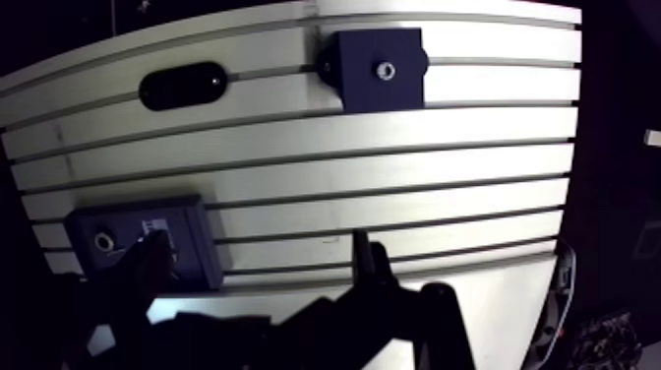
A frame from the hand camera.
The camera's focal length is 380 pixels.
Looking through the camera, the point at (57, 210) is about 443 millimeters away.
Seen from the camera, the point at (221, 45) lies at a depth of 369 millimeters.
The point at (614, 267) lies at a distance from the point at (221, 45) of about 2348 millimeters.
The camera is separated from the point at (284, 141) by 417 millimeters.
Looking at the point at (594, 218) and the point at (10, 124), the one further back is the point at (594, 218).
